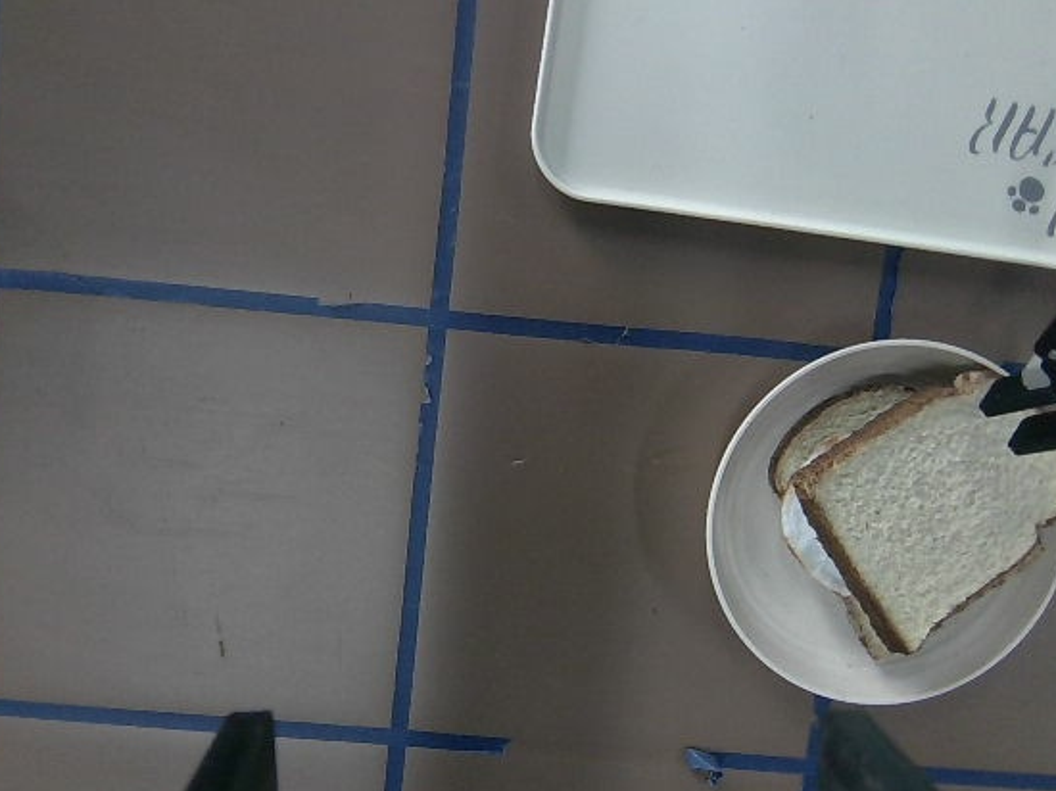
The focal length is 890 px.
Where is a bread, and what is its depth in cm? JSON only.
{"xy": [922, 507], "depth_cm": 46.0}
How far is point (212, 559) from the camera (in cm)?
49.1
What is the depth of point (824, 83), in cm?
46.6
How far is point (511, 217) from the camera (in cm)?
47.1
